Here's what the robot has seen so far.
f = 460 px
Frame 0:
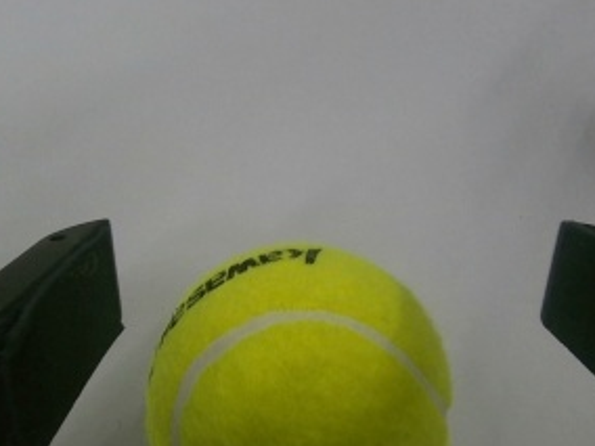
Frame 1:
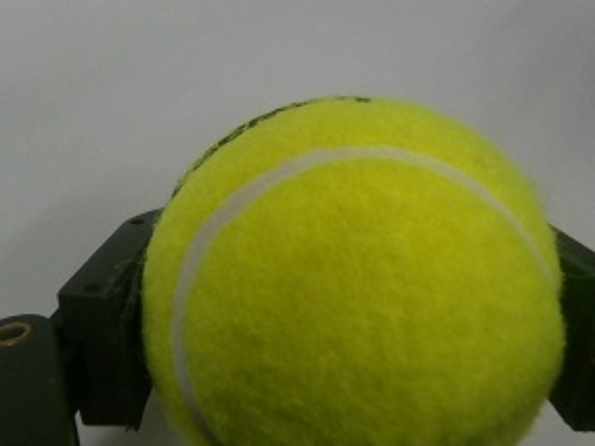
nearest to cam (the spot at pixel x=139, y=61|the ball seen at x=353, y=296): the ball seen at x=353, y=296
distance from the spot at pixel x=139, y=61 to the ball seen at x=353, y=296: 139 mm
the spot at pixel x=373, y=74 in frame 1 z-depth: 178 mm
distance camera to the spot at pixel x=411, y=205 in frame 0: 187 mm
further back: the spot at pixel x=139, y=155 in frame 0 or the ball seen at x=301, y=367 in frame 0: the spot at pixel x=139, y=155 in frame 0
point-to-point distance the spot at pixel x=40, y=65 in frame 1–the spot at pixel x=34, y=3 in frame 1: 28 mm
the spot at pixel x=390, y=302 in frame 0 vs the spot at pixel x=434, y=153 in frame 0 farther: the spot at pixel x=434, y=153 in frame 0
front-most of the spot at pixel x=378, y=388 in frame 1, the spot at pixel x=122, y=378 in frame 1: the spot at pixel x=378, y=388 in frame 1
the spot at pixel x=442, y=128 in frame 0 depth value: 215 mm
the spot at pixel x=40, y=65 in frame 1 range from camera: 143 mm
